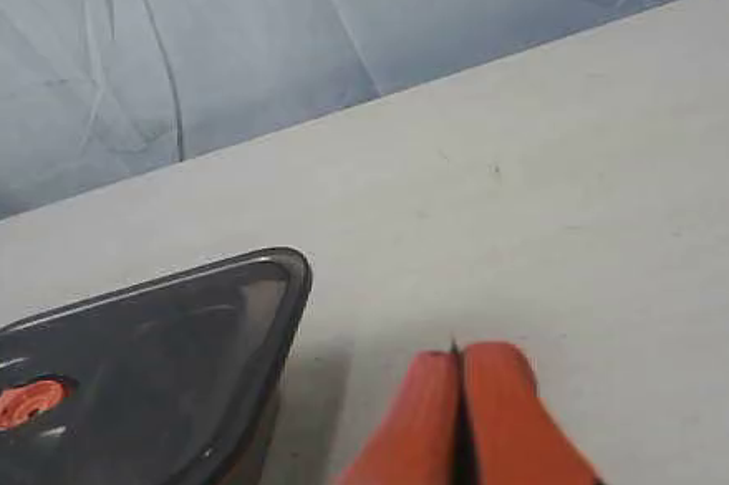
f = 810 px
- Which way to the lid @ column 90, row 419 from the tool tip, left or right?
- Left
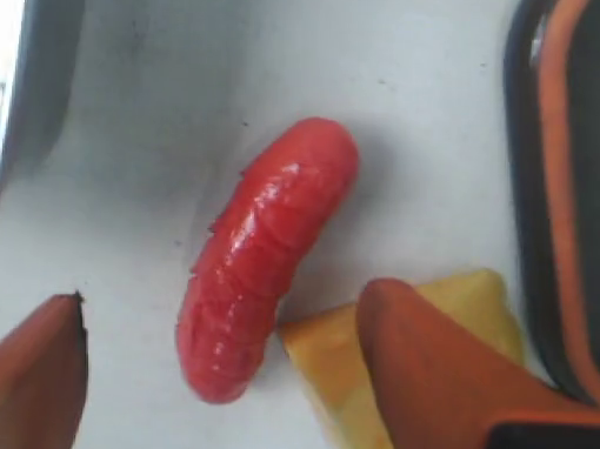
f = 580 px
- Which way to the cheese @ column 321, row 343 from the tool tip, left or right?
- Right
